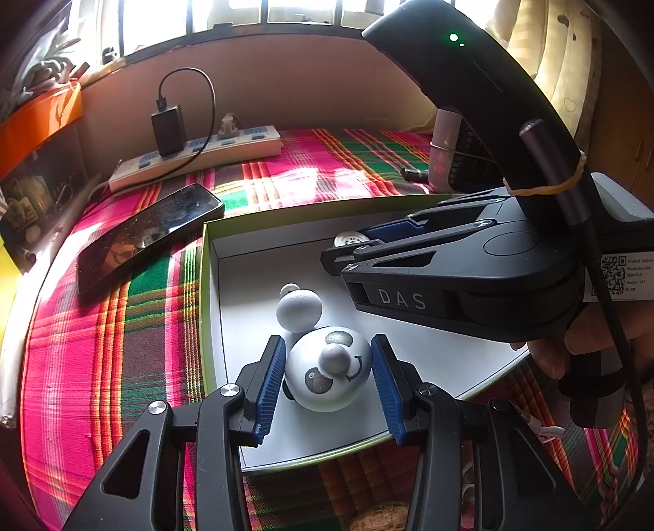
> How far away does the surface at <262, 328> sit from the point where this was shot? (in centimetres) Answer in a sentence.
The surface at <262, 328> has a depth from the camera of 14.3 centimetres.
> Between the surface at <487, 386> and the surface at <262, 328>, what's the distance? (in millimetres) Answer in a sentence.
As the crow flies, the surface at <487, 386> to the surface at <262, 328> is 127 millimetres.
